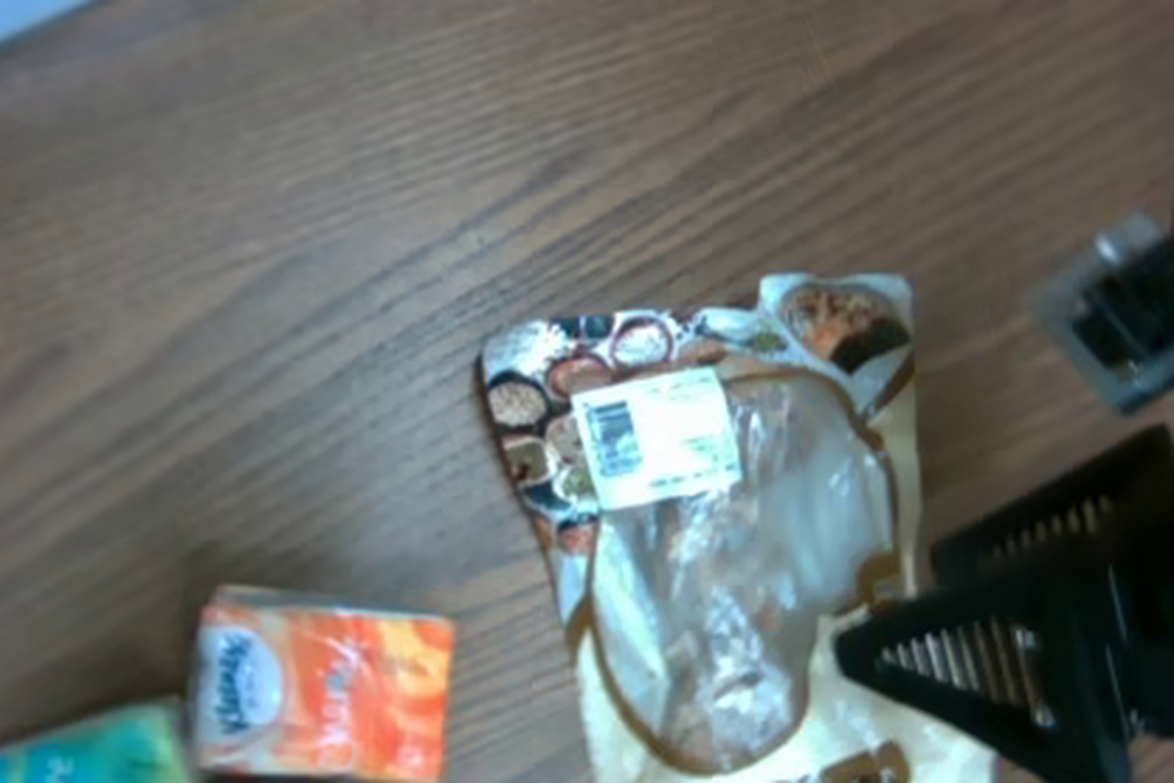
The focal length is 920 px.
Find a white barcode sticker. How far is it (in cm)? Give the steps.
Position in the image: (660, 449)
Opposite edges: (585, 454), (731, 423)
Apparent span = √((731 - 585)² + (454 - 423)²) = 149 px
Physical span ≈ 4.9 cm
Depth = focal length · physical span / apparent span = 920 · 4.9 / 149 = 30.3 cm
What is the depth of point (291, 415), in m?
0.303
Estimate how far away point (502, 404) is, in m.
0.307
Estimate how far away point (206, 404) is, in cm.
29.8
